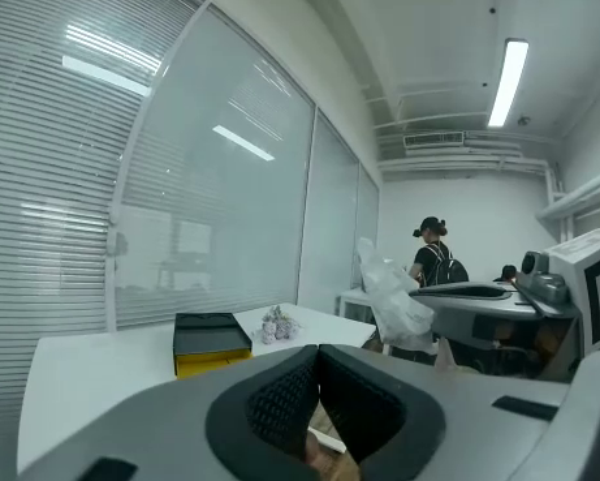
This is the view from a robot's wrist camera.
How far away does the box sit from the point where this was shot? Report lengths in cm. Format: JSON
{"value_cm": 46.9}
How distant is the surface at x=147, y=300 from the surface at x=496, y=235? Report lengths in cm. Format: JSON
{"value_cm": 407.1}
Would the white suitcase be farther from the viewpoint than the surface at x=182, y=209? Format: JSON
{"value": null}
